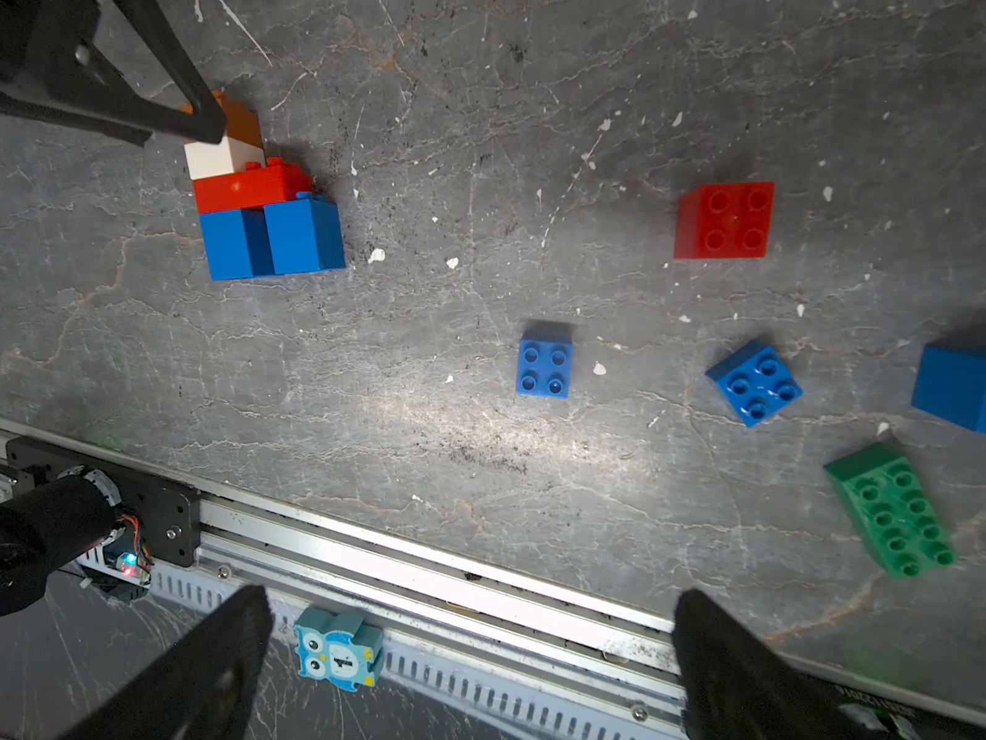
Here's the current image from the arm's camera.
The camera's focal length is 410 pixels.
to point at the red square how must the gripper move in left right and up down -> 11.6 centimeters right, 6.1 centimeters up
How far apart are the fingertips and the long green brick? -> 25.9 centimeters
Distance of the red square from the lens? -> 19.6 centimeters
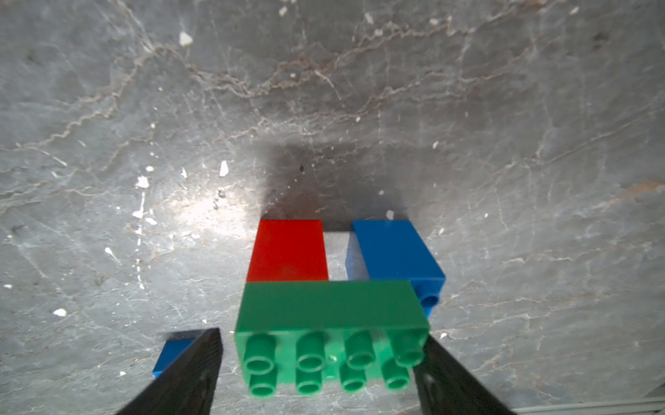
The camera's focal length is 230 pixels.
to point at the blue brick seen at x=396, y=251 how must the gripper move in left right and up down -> 3.4 centimeters right, 2.4 centimeters up
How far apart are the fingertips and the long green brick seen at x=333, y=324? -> 2.7 centimeters
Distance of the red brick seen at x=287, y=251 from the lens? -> 10.3 centimeters
